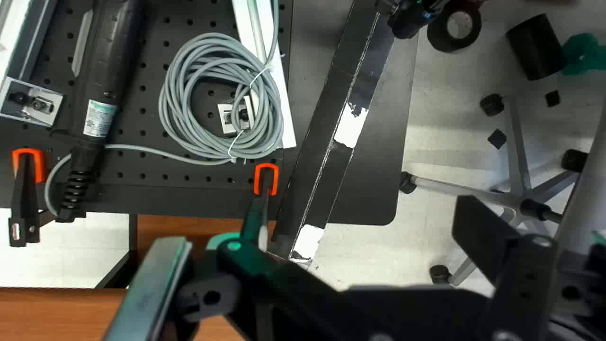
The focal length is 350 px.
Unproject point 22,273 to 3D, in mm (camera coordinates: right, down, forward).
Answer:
(-930, 335, 1152)

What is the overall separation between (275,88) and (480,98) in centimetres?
108.3

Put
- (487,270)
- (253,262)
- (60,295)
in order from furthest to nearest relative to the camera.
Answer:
(60,295) → (487,270) → (253,262)

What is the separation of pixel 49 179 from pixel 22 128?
6.5 cm

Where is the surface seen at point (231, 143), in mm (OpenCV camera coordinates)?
(-84, -34, 405)

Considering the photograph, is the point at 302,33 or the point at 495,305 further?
the point at 302,33

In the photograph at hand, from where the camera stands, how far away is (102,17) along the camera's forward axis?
13.99 inches

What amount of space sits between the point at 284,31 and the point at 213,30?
8.1 centimetres

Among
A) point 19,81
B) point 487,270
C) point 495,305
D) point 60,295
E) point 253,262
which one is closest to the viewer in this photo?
point 495,305

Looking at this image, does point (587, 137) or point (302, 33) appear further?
point (587, 137)

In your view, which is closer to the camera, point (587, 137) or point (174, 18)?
point (174, 18)

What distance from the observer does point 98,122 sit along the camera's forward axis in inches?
14.75

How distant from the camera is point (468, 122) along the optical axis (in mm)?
1242

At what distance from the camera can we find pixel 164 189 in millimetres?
424

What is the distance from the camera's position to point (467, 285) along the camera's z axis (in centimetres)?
129.6

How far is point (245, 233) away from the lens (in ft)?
0.410

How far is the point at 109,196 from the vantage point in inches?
16.52

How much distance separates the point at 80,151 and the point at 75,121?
0.107ft

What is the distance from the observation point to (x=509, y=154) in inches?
44.22

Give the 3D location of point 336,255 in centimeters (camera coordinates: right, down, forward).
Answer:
(11.8, 30.1, 125.3)

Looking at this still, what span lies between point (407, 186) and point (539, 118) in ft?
1.852

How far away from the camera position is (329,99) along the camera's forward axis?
421mm

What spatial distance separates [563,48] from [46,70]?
1496mm
